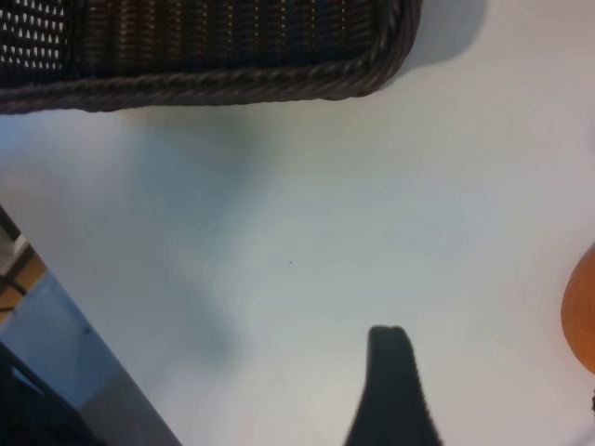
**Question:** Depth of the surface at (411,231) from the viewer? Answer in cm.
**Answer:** 27.1

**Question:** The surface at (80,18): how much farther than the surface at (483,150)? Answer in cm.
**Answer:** 4.9

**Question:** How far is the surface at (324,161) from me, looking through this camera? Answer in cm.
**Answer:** 28.2

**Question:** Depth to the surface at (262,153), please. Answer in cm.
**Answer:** 29.4

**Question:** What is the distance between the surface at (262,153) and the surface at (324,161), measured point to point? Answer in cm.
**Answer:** 4.0

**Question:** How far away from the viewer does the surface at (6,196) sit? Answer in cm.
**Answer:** 34.9

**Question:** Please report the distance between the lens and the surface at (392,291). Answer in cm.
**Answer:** 27.5

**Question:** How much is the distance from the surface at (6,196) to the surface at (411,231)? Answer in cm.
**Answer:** 28.7

